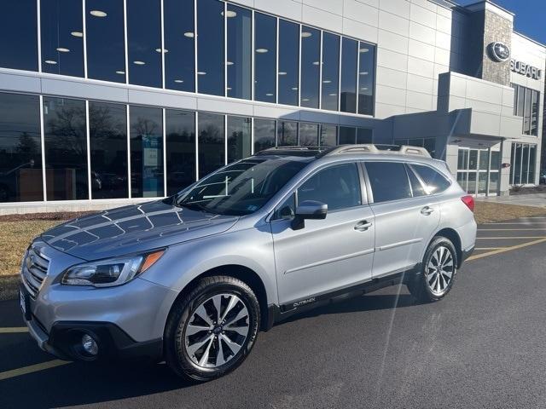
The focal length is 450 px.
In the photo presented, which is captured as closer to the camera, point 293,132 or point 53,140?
point 53,140

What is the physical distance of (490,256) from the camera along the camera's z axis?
27.2 feet

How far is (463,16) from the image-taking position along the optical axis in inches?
949

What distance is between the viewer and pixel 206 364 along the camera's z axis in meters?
3.44

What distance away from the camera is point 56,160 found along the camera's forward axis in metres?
12.8

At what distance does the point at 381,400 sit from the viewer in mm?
3240

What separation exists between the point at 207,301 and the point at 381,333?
1.98 metres

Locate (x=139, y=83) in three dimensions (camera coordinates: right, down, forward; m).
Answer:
(-4.17, -3.77, 14.02)

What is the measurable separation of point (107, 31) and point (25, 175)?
15.9 feet

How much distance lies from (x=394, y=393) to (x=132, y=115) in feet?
41.2

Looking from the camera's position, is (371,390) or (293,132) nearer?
(371,390)

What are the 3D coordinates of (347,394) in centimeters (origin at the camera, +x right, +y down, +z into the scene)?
(55, 141, 331)

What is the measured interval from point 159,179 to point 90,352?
1202 cm

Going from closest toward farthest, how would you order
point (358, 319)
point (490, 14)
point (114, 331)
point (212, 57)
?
1. point (114, 331)
2. point (358, 319)
3. point (212, 57)
4. point (490, 14)

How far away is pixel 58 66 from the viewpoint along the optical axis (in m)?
12.6

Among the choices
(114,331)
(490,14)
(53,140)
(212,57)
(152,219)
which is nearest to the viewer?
(114,331)

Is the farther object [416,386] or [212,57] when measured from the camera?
[212,57]

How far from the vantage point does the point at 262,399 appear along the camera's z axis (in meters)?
3.24

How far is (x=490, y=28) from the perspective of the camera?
2433 cm

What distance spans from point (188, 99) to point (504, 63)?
65.7ft

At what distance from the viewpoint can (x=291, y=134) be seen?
59.0 ft

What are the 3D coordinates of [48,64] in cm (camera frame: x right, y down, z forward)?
(-626, -391, 1249)

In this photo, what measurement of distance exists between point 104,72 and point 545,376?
43.6ft
